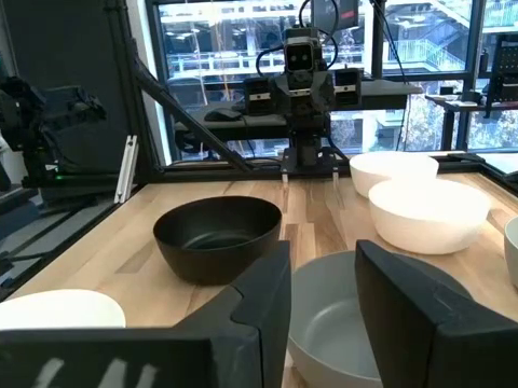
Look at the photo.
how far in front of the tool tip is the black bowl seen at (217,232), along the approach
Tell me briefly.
Approximately 368 millimetres.
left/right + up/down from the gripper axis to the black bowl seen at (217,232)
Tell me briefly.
Move the gripper 125 millimetres left and 177 millimetres down.
